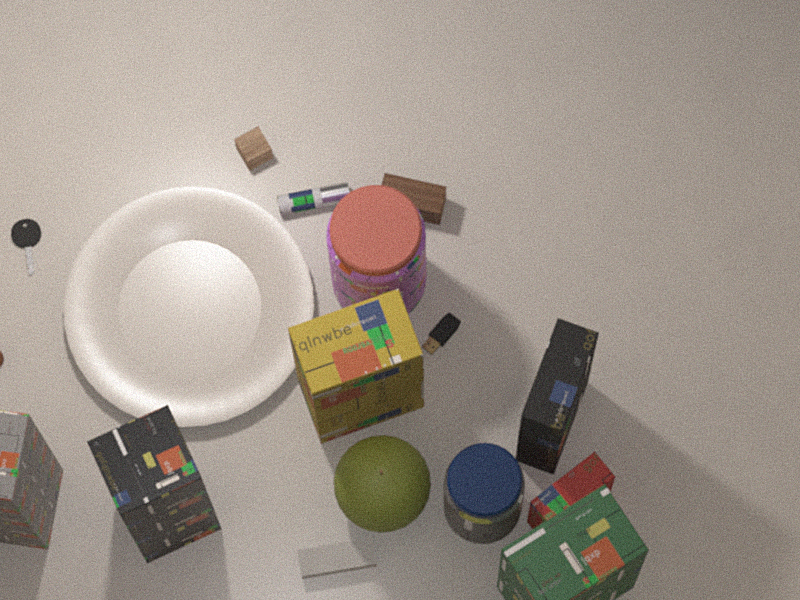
From the camera, how far is the battery at (312, 198)?
[1] 2.30 metres
[2] 3.55 metres
[3] 5.46 metres
=> 1
From the camera, how far is the spot at (175, 103)?
[1] 1.47 metres
[2] 3.76 metres
[3] 6.01 metres
[4] 2.35 metres
=> 4
From the camera, how far is the box at (155, 484)?
[1] 2.04 metres
[2] 4.48 metres
=> 1
